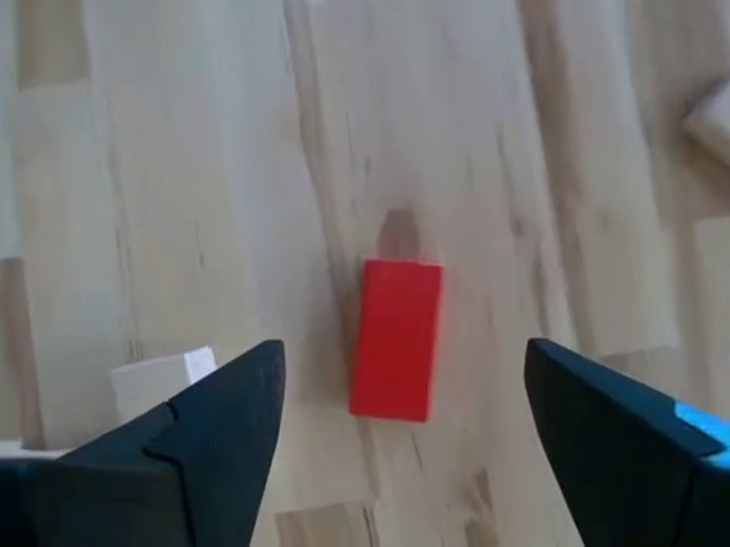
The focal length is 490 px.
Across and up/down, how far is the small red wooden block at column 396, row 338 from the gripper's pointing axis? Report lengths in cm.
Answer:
right: 0.2 and down: 3.4
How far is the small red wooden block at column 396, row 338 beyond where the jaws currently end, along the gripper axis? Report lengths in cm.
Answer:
7.4
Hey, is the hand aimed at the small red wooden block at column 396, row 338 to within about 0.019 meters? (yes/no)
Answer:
no
